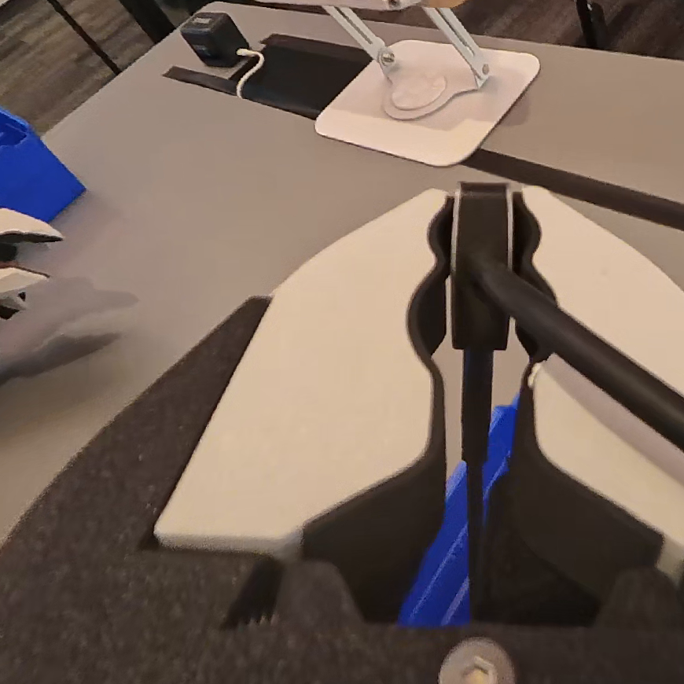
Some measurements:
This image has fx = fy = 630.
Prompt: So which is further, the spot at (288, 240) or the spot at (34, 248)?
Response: The spot at (34, 248)

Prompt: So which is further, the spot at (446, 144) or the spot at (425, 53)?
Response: The spot at (425, 53)

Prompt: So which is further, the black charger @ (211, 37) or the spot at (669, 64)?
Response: The black charger @ (211, 37)

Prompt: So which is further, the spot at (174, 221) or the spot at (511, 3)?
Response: The spot at (511, 3)

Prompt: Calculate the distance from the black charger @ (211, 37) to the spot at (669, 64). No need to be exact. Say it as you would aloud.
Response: Six hundred fifteen millimetres

